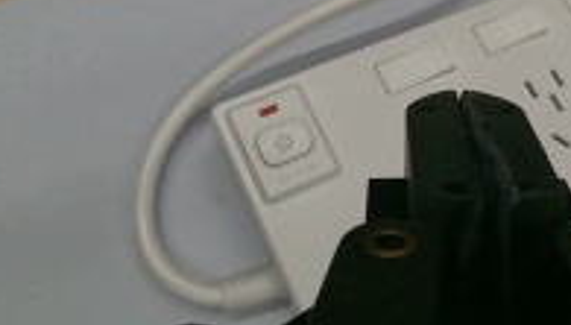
the spot at pixel column 247, row 130 camera range = 23.0 cm
distance camera to the spot at pixel column 54, row 57 = 27.2 cm
depth at the spot at pixel column 45, row 4 = 28.1 cm
